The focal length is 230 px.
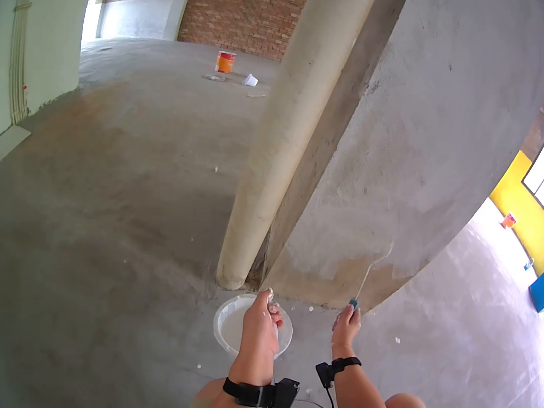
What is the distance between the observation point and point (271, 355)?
0.975 feet

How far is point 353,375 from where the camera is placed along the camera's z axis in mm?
381

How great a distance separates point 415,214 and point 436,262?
1172 mm

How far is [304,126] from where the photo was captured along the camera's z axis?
0.415 m

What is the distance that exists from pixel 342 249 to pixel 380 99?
16.57 inches

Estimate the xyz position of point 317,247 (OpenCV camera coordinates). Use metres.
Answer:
(0.128, 0.123, 0.642)

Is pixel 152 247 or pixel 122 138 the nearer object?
pixel 152 247

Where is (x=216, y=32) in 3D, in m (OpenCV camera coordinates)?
(-1.638, -4.931, 5.227)

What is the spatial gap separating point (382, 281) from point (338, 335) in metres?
0.327

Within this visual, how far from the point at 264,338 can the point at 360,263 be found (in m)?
0.465

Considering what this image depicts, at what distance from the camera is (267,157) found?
45.2 centimetres

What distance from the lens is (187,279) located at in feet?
2.581

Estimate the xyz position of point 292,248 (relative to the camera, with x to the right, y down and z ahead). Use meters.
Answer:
(0.057, 0.126, 0.656)

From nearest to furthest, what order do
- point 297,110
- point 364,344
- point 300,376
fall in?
point 297,110
point 300,376
point 364,344

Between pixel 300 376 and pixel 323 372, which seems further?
pixel 300 376

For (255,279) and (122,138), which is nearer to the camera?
(255,279)

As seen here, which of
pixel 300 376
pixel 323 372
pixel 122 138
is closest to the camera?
pixel 323 372

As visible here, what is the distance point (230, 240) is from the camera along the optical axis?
25.06 inches

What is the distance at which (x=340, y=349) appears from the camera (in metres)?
0.451

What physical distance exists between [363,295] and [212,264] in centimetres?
58.5

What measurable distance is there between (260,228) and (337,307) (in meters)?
0.516

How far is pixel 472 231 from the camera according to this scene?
1.963 metres

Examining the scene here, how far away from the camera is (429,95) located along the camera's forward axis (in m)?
0.342
